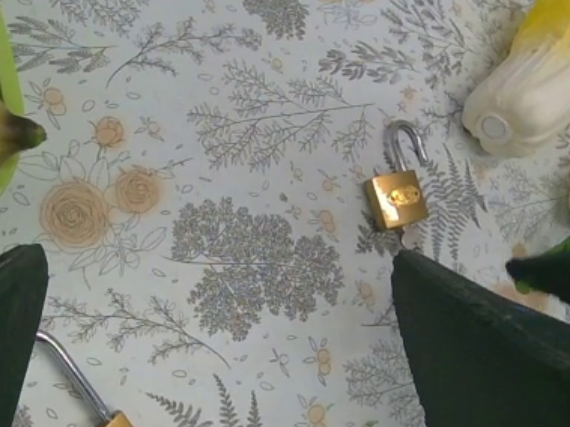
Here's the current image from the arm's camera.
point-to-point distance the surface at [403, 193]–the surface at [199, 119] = 0.167 m
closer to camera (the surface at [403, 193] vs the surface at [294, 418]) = The surface at [294, 418]
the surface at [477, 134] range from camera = 0.520 m
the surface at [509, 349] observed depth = 0.094 m
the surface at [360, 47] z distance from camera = 0.485 m
